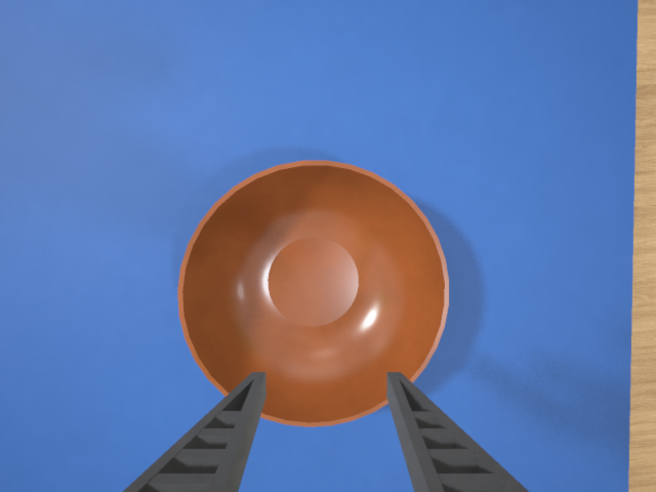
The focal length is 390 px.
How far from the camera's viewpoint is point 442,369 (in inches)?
12.42

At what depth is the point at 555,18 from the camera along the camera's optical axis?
11.57 inches

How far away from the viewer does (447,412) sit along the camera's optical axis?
320 mm

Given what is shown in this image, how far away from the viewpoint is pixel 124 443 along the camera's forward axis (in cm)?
29.9

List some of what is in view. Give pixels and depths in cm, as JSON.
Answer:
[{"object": "bowl", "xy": [314, 290], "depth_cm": 29.6}]

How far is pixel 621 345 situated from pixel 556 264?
9.4 centimetres

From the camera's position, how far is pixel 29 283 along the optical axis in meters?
0.28

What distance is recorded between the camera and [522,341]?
319 mm

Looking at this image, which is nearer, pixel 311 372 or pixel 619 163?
pixel 311 372

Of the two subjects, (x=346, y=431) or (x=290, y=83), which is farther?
(x=346, y=431)

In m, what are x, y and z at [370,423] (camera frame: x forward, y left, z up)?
(0.315, -0.035, -0.145)

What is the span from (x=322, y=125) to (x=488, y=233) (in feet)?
0.51

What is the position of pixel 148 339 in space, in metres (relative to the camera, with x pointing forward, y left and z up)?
(0.293, 0.136, -0.071)

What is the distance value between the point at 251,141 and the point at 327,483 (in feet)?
0.92

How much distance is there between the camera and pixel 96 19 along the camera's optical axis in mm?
267

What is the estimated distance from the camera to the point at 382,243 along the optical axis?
28.4 centimetres

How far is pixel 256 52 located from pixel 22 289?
24.2 centimetres
